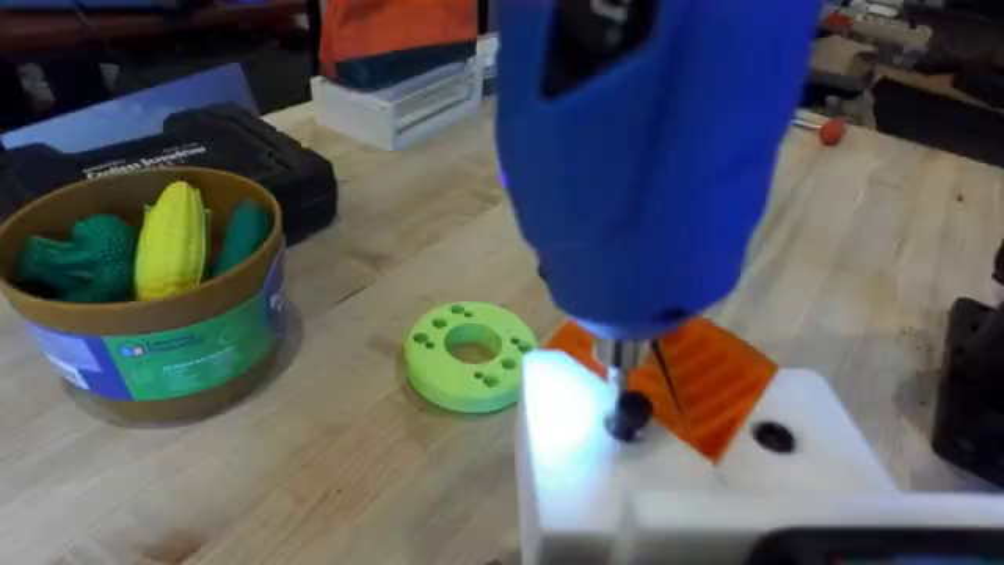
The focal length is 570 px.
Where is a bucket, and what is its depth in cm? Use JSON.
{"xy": [165, 358], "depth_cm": 28.8}
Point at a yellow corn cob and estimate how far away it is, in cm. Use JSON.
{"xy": [173, 236], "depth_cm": 30.9}
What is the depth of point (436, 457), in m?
0.326
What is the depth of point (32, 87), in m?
2.339
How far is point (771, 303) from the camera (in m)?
0.468
